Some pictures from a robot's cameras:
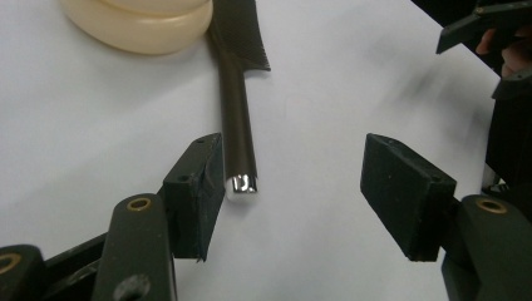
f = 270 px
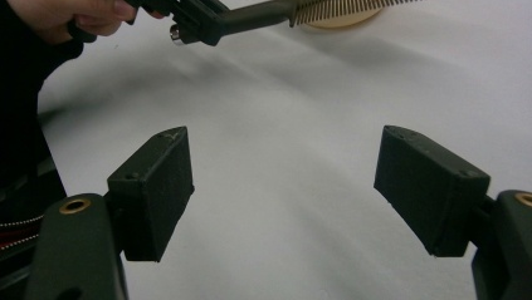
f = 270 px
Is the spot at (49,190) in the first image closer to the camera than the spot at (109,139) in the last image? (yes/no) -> yes
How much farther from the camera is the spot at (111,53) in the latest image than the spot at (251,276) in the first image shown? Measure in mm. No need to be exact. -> 225
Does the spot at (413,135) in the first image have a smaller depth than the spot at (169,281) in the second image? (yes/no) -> no
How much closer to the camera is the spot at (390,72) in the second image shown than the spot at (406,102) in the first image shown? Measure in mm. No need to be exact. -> 78
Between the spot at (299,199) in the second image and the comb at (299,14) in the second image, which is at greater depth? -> comb at (299,14) in the second image
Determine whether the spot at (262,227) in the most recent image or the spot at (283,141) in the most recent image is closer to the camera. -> spot at (262,227) in the most recent image
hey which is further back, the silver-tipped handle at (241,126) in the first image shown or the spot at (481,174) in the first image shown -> spot at (481,174) in the first image shown
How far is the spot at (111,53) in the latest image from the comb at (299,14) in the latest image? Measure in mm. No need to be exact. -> 292
